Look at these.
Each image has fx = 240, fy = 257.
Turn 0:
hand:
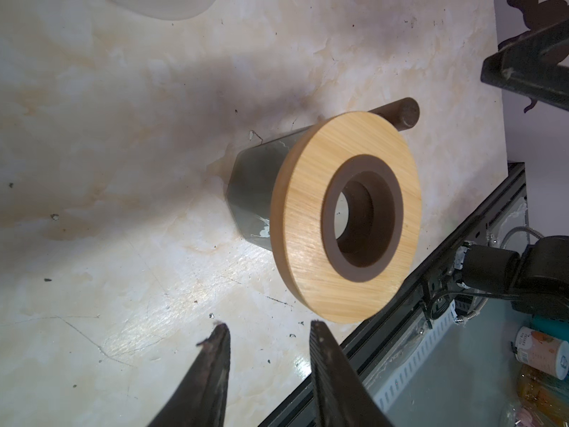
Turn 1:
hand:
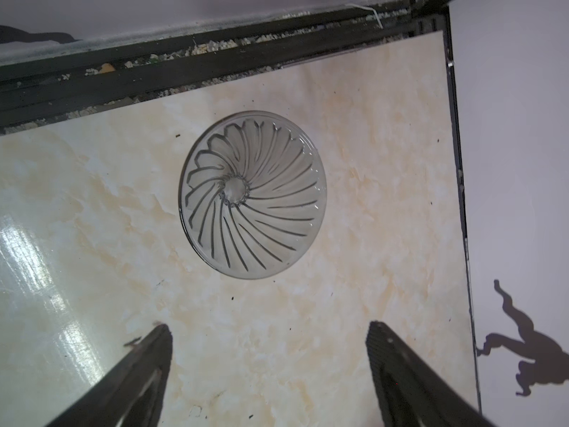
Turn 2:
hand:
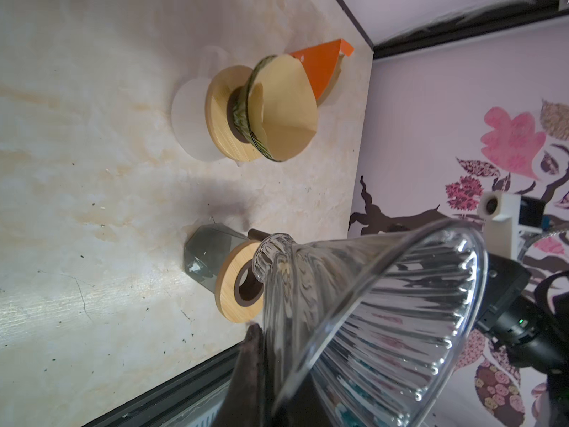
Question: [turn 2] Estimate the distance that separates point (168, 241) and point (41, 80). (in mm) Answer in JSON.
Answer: {"value_mm": 205}

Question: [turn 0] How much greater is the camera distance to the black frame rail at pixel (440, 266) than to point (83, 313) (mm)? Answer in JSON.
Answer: {"value_mm": 222}

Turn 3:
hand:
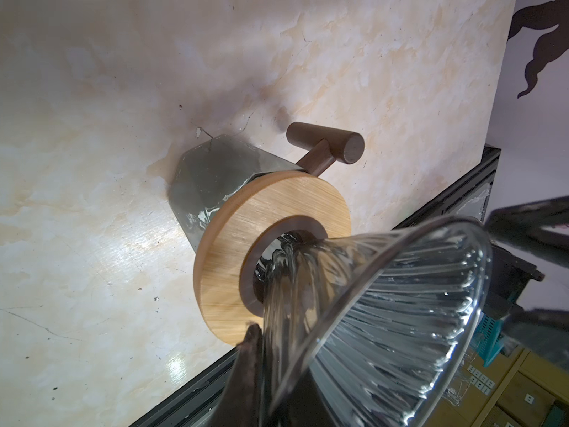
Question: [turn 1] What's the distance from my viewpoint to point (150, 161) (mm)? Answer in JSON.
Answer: {"value_mm": 202}

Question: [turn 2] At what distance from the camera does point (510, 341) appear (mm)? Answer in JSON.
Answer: {"value_mm": 288}

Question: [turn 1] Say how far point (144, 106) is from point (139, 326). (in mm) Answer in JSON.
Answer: {"value_mm": 187}

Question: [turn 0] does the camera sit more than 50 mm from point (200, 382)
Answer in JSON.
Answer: {"value": true}

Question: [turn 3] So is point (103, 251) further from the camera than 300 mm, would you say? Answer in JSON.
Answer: {"value": false}

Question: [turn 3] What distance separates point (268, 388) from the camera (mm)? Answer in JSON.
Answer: {"value_mm": 65}

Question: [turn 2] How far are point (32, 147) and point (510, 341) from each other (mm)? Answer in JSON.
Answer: {"value_mm": 527}

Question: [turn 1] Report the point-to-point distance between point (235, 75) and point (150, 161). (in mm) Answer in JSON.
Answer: {"value_mm": 117}

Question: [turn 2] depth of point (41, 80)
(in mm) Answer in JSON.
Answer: {"value_mm": 201}

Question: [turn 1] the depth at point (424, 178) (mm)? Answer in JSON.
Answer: {"value_mm": 376}

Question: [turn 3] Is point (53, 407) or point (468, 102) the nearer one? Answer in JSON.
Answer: {"value": "point (53, 407)"}

